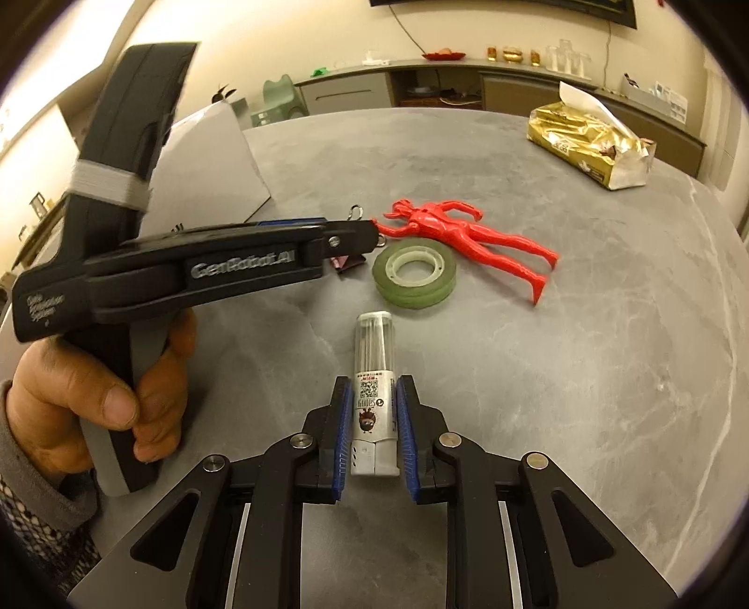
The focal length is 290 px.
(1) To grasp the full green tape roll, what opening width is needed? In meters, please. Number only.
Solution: 0.048
